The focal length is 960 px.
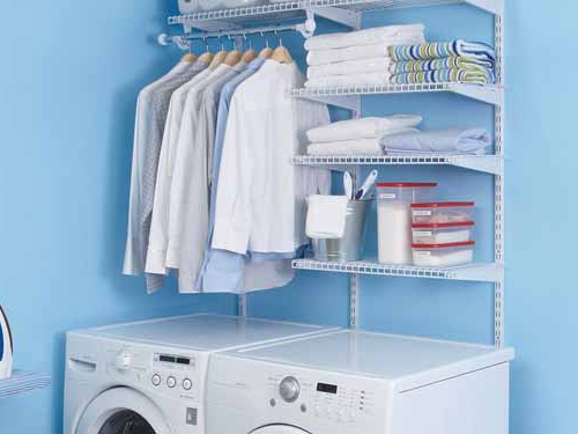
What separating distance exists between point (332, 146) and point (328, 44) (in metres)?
0.32

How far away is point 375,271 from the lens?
296cm

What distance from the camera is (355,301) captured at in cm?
339

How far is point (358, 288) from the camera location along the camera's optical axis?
3.39 m

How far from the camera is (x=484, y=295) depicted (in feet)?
10.2

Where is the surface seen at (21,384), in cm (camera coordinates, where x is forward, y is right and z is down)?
(284, -79, 49)

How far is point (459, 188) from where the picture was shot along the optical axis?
3.13m

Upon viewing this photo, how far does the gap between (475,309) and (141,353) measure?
1.08m

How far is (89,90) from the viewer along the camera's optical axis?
131 inches

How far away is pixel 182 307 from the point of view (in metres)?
3.72

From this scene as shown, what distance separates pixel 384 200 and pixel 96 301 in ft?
3.64

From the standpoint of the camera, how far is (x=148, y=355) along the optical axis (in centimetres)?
298

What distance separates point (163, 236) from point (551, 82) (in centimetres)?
133

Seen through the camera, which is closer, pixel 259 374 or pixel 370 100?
pixel 259 374

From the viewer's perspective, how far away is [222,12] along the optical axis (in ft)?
11.0

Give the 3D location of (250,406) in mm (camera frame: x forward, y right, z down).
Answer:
(2696, -108, 531)

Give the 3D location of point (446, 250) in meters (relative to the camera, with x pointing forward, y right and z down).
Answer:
(2.90, 0.48, 0.10)

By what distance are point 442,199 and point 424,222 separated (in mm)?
331

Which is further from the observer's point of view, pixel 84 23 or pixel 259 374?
pixel 84 23

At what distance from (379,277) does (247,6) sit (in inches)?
40.8

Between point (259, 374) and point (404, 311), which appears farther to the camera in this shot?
point (404, 311)
